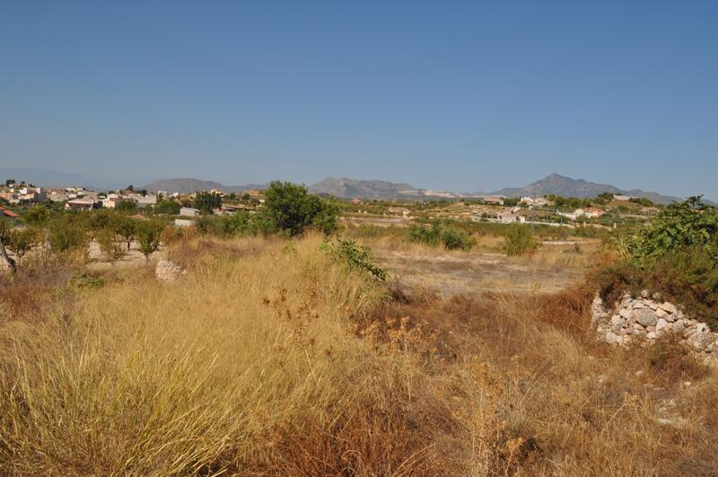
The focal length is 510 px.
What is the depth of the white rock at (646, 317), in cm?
673.8
